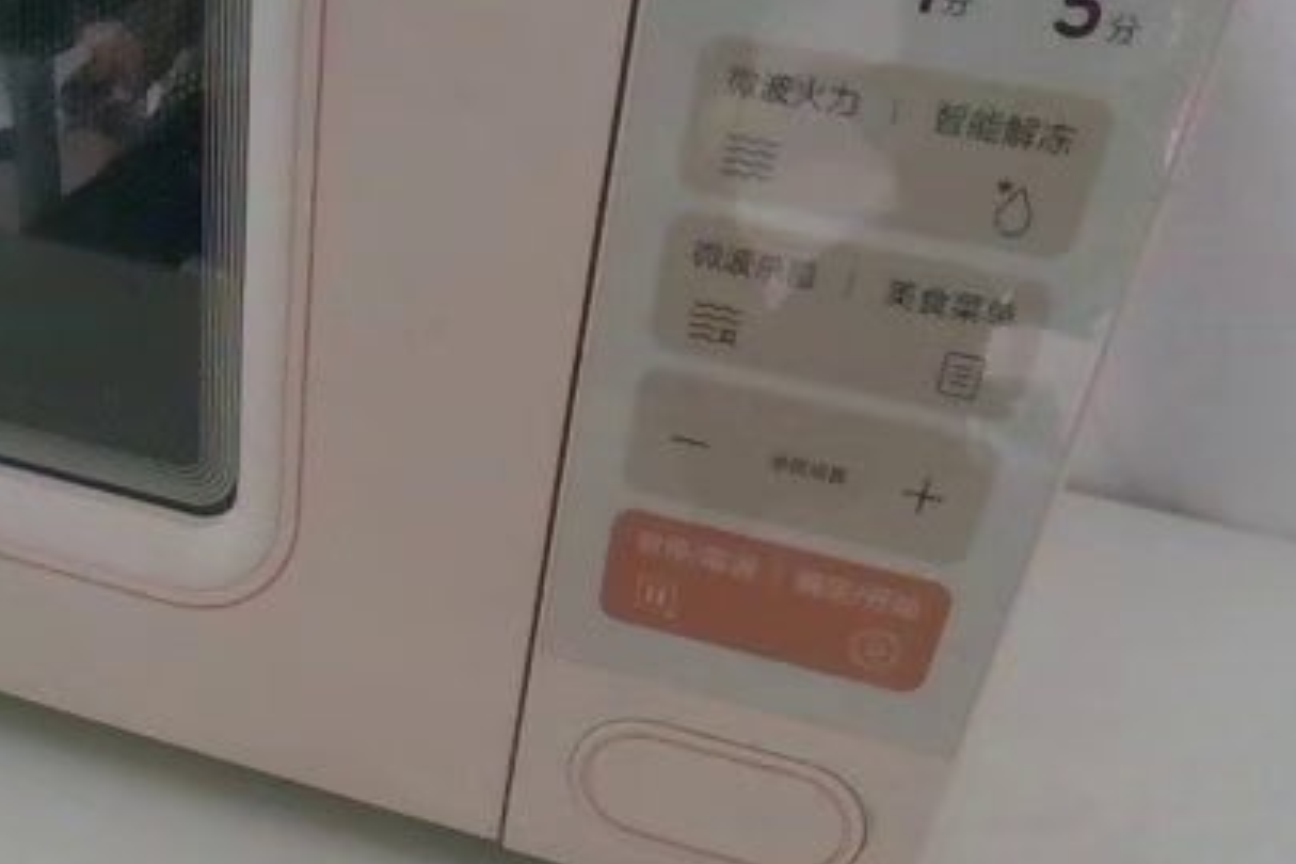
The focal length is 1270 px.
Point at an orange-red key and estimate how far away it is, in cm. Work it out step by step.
Pixel: (776, 600)
Edges: (610, 563), (940, 642)
Apparent size = √((940 − 610)² + (642 − 563)²) = 339 px
Real size ≈ 5.9 cm
Distance = focal length × real size / apparent size = 1270 × 5.9 / 339 = 22.1 cm
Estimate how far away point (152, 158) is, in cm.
22.7
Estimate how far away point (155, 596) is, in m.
0.266
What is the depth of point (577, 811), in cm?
25.8
